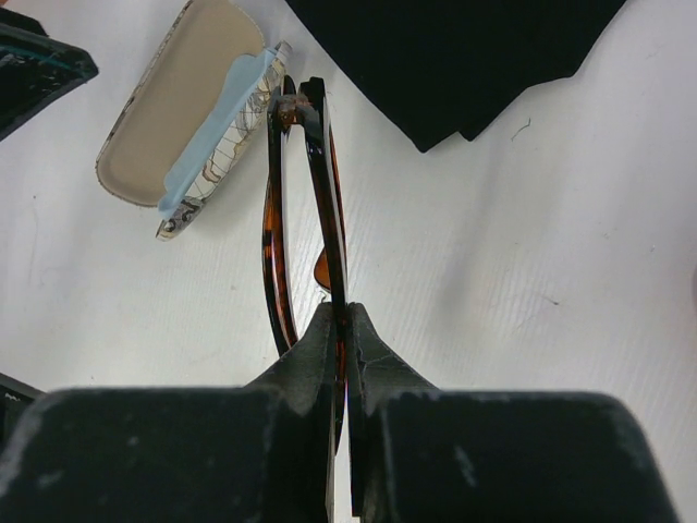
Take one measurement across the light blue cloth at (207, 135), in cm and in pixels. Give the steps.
Real size ≈ 13.0 cm
Endpoints: (160, 212), (256, 56)
Size in pixels = √((256 - 160)² + (212 - 56)²) = 183 px
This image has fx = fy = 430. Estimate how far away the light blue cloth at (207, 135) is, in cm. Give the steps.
Distance from the camera = focal length · real size / size in pixels = 430 · 13.0 / 183 = 30.5 cm
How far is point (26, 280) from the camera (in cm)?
38.6
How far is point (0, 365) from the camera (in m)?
0.401
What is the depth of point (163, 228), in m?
0.282
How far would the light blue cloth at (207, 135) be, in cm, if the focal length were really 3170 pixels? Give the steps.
Distance from the camera = focal length · real size / size in pixels = 3170 · 13.0 / 183 = 225.2 cm
